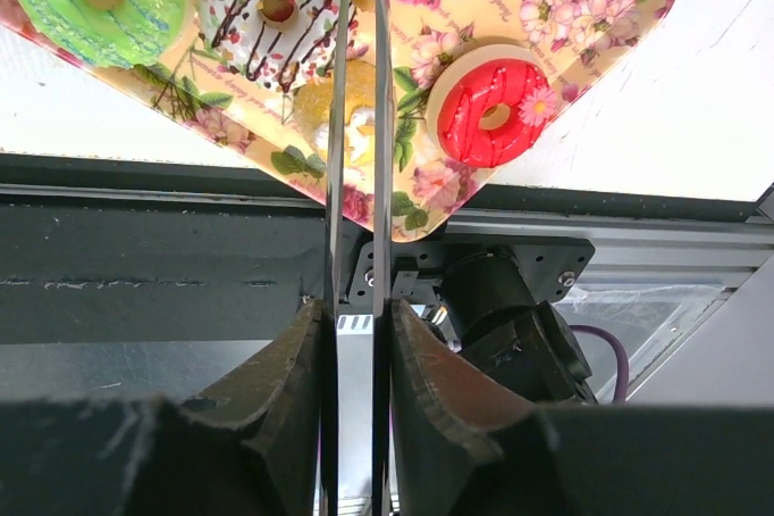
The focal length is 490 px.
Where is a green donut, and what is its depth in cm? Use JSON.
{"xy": [120, 38], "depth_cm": 19.9}
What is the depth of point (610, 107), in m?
0.311
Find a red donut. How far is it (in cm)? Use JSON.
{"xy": [491, 106], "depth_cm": 25.6}
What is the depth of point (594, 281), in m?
0.440
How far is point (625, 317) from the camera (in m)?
0.494
